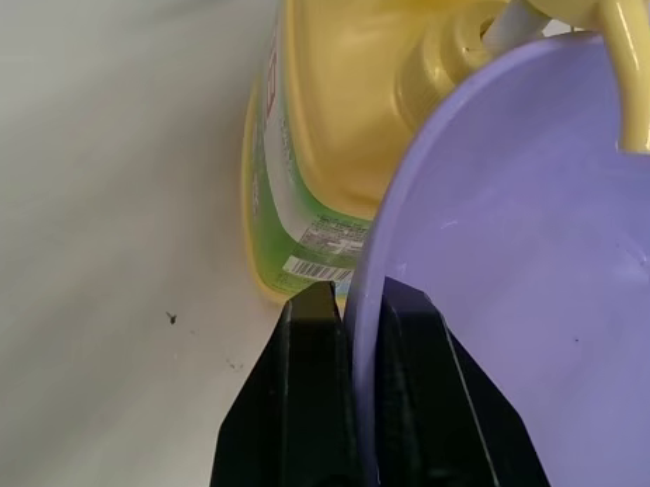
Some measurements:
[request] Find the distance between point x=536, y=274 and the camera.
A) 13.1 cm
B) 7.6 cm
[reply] A
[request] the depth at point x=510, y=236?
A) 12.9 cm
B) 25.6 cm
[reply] A
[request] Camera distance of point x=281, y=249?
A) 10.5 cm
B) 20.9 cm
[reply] B
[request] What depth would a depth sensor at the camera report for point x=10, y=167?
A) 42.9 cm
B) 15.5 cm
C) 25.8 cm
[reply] C
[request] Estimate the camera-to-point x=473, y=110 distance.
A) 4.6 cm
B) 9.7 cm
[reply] B
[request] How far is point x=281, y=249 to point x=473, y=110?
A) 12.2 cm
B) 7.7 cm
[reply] A
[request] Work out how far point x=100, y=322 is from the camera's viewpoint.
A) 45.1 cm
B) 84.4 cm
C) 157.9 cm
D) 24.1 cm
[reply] D
